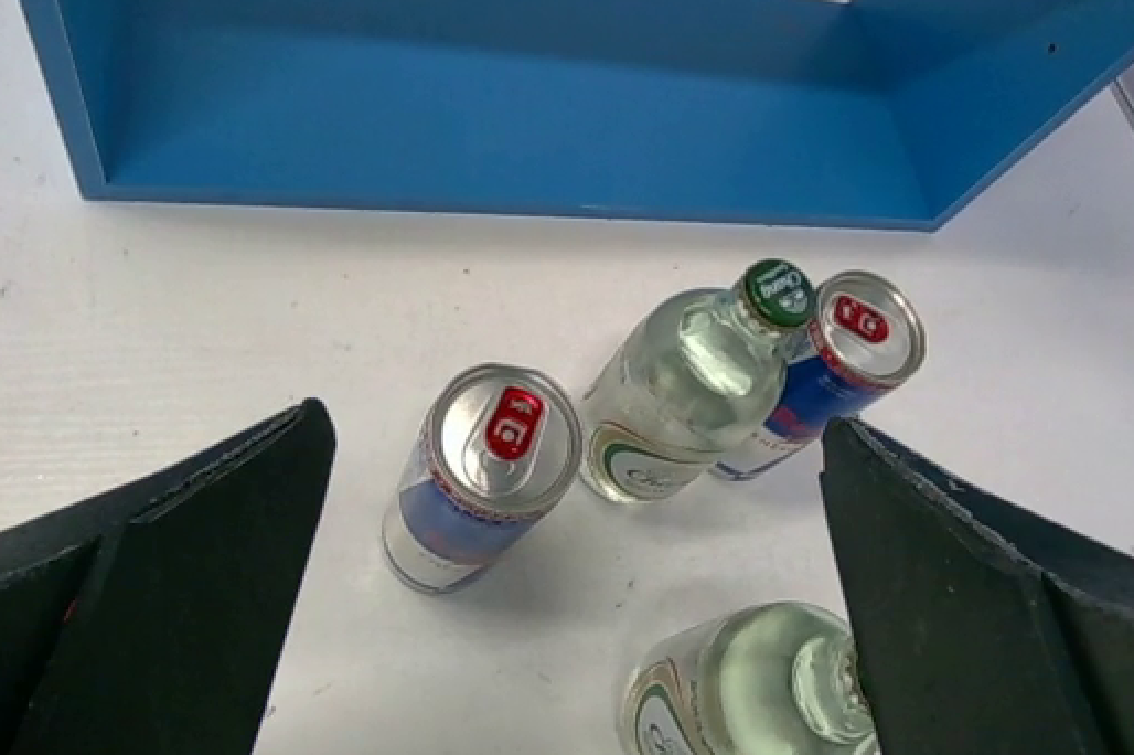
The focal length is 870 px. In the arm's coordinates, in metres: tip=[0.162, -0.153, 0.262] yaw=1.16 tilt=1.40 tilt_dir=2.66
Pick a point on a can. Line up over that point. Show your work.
Can: pixel (495, 455)
Going straight down, the gripper lands at: (376, 651)
Gap right in the image ≈ 0.014 m
Gap up in the image ≈ 0.042 m
Image right, in the arm's axes = (cos(yaw), sin(yaw)) = (cos(1.16), sin(1.16)) = (0.399, 0.917)
Image up, in the arm's axes = (-sin(yaw), cos(yaw)) = (-0.917, 0.399)
Move = gap right · image right + gap up · image up = 0.014 · (0.399, 0.917) + 0.042 · (-0.917, 0.399) = (-0.033, 0.030) m
New position = tip + move = (0.162, -0.153) + (-0.033, 0.030) = (0.129, -0.123) m
Distance to move = √((-0.033)² + 0.030²) = 0.045 m
Already lined up (within 0.02 m)? 0.045 ≥ 0.02, so no
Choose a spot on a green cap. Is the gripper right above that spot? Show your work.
Green cap: pixel (775, 285)
Going straight down, the gripper lands at: (376, 651)
Gap right in the image ≈ 0.099 m
Gap up in the image ≈ 0.102 m
Image right, in the arm's axes = (cos(yaw), sin(yaw)) = (cos(1.16), sin(1.16)) = (0.399, 0.917)
Image up, in the arm's axes = (-sin(yaw), cos(yaw)) = (-0.917, 0.399)
Move = gap right · image right + gap up · image up = 0.099 · (0.399, 0.917) + 0.102 · (-0.917, 0.399) = (-0.054, 0.131) m
New position = tip + move = (0.162, -0.153) + (-0.054, 0.131) = (0.108, -0.022) m
Distance to move = √((-0.054)² + 0.131²) = 0.142 m
Lined up (within 0.02 m)? 0.142 ≥ 0.02, so no
